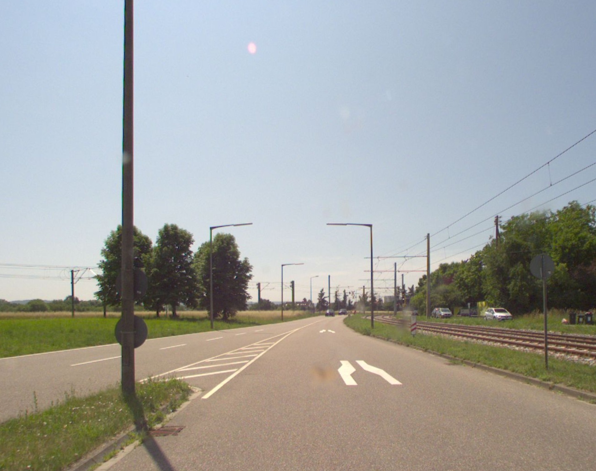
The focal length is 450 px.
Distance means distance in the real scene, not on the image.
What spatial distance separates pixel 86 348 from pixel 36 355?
112 inches

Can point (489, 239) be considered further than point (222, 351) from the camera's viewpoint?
Yes

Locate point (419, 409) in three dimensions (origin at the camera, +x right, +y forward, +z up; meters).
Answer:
(1.95, 6.71, -2.72)

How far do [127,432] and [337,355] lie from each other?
36.9 ft

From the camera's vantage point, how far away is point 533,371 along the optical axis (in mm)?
9593

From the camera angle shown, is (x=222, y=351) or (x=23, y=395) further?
(x=222, y=351)

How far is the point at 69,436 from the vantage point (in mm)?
4970

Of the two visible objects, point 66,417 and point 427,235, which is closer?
point 66,417

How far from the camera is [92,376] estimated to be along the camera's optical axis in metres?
11.0

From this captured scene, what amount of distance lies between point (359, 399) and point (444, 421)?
201 centimetres

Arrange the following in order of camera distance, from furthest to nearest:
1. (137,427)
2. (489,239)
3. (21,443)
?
(489,239) → (137,427) → (21,443)

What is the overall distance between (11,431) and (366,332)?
95.1 ft

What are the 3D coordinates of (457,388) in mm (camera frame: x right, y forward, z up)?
(3253, 8574, -3042)

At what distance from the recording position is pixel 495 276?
158 feet

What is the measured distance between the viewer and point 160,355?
1615 cm

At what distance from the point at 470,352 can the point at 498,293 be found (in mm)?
38223

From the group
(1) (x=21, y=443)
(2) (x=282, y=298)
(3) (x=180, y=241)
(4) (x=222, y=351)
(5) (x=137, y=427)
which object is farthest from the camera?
(2) (x=282, y=298)

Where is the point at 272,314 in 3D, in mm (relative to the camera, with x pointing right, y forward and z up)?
(-4115, 73703, -13073)

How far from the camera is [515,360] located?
11.3 m

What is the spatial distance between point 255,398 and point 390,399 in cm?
246

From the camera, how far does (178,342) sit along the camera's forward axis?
22.6 meters

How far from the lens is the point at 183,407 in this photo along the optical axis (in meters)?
7.32

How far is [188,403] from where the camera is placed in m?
7.58
